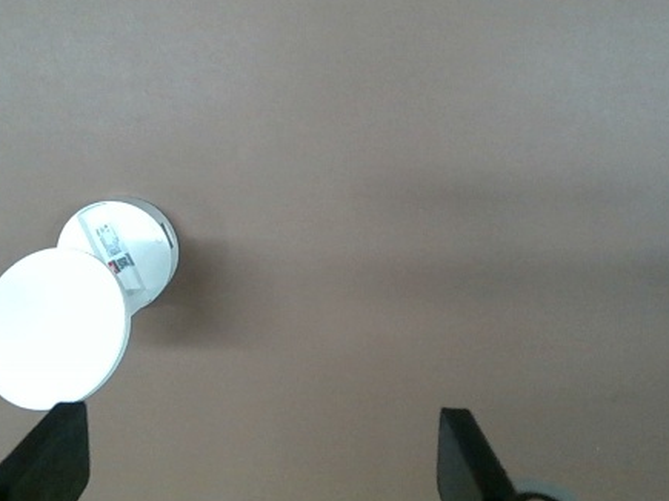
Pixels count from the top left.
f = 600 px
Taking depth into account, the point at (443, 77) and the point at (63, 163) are 405 mm apart.
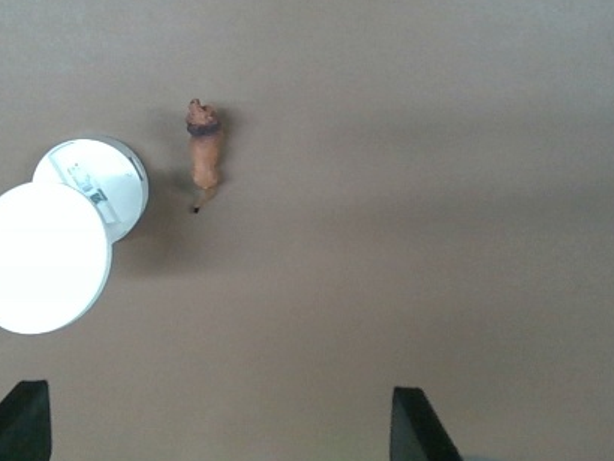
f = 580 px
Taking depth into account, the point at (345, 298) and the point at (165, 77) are 324 mm apart.
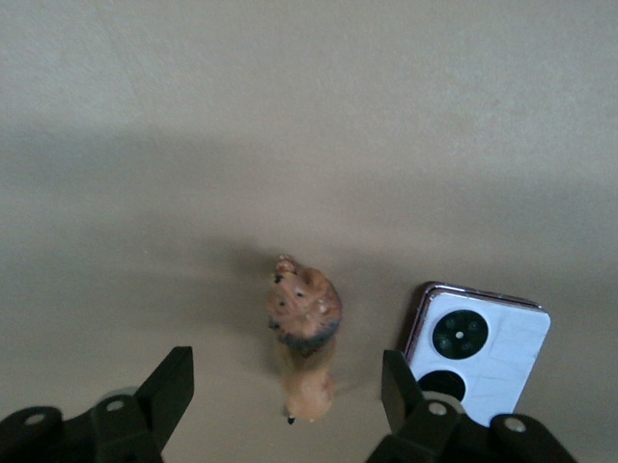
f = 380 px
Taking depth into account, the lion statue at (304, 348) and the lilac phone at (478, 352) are 115 mm apart.
